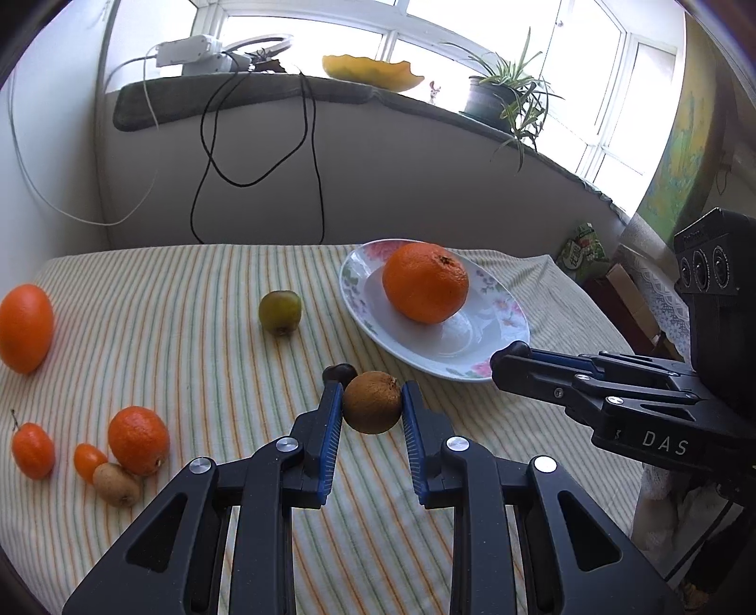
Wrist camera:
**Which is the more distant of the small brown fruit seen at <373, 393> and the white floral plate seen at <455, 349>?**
the white floral plate

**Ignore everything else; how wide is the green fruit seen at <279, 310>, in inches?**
1.2in

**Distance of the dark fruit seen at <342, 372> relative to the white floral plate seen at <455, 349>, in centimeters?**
10.7cm

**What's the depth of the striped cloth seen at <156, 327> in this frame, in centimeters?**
18.0cm

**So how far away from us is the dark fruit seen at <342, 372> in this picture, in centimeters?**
17.7cm

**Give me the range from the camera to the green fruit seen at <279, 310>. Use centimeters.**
19.8cm

